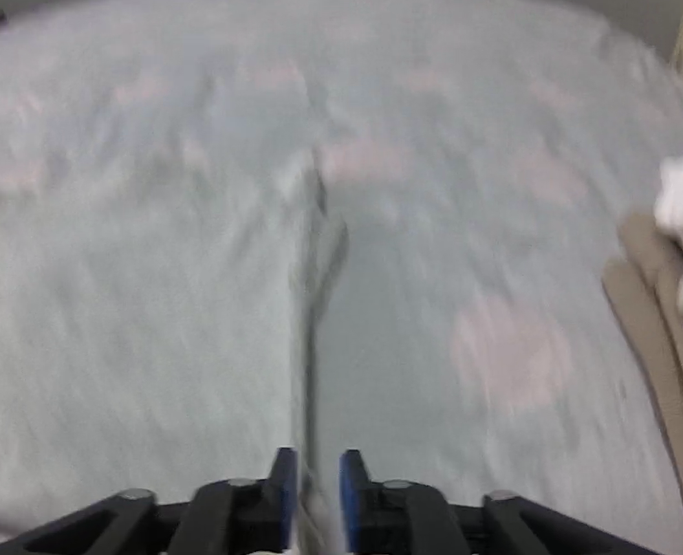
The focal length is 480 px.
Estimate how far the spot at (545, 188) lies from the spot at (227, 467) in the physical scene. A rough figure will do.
~30cm
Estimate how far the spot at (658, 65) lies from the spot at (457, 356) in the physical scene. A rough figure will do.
~82cm
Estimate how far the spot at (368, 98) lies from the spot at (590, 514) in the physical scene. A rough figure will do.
~38cm
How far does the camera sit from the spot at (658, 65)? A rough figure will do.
Depth: 69cm.
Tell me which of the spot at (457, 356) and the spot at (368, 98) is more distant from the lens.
The spot at (368, 98) is the farther one.
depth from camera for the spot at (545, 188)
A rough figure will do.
34cm or so.
